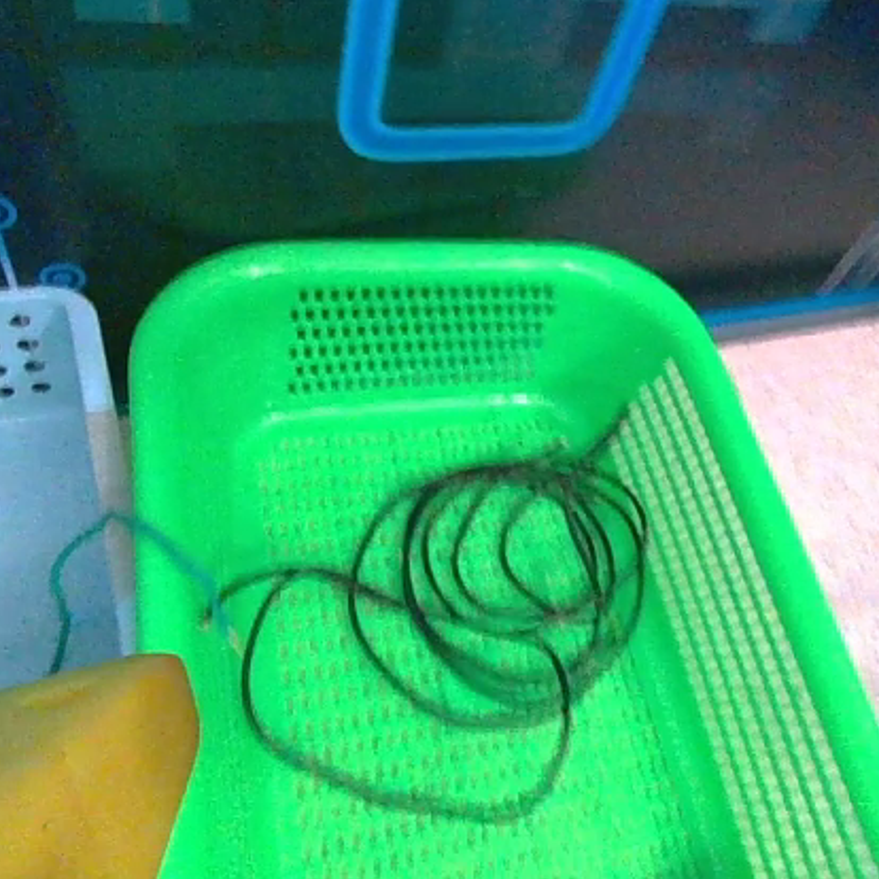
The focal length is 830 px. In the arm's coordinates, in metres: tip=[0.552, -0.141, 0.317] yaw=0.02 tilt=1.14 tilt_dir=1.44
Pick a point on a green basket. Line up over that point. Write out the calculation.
Green basket: at (315, 381)
Spot straight below the gripper: below the image
Offset right in the image ≈ -0.044 m
Offset up in the image ≈ 0.232 m
Image right, in the arm's axes = (cos(yaw), sin(yaw)) = (cos(0.02), sin(0.02)) = (1.000, 0.020)
Image up, in the arm's axes = (-sin(yaw), cos(yaw)) = (-0.020, 1.000)
Move = offset right * image right + offset up * image up = -0.044 * (1.000, 0.020) + 0.232 * (-0.020, 1.000) = (-0.049, 0.231) m
Goal = tip + move = (0.552, -0.141) + (-0.049, 0.231) = (0.503, 0.090) m
Distance to move = sqrt((-0.049)^2 + 0.231^2) = 0.236 m
Lined up to begin with (within 0.02 m)? 0.236 >= 0.02, so no
